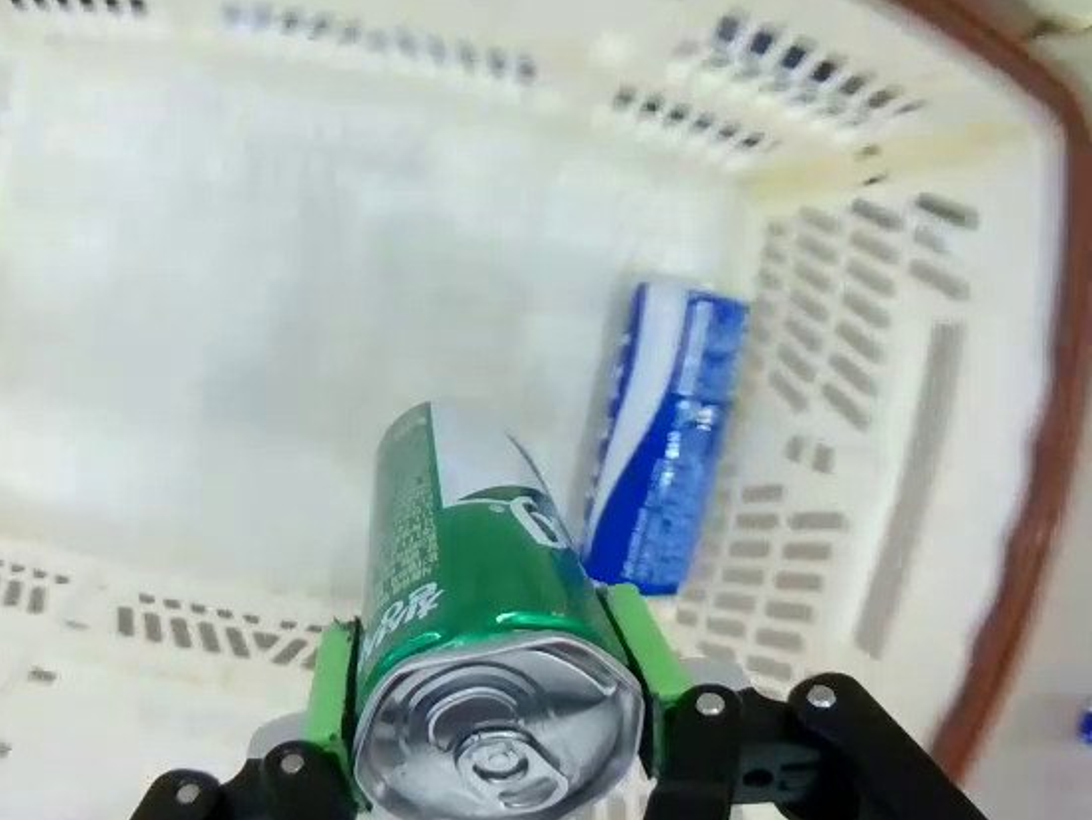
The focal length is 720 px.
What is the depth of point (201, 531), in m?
0.310
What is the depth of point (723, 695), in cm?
10.5
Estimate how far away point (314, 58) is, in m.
0.269
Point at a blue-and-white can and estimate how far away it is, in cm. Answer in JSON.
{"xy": [666, 439], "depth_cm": 28.5}
